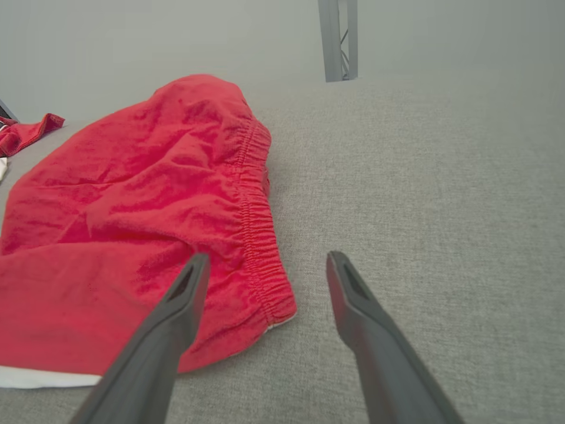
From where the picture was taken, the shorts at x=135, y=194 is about 16 centimetres away.
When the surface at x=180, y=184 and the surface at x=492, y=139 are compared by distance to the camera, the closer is the surface at x=180, y=184.
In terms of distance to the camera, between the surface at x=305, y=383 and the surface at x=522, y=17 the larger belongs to the surface at x=522, y=17.
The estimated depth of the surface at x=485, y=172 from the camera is 20 centimetres.
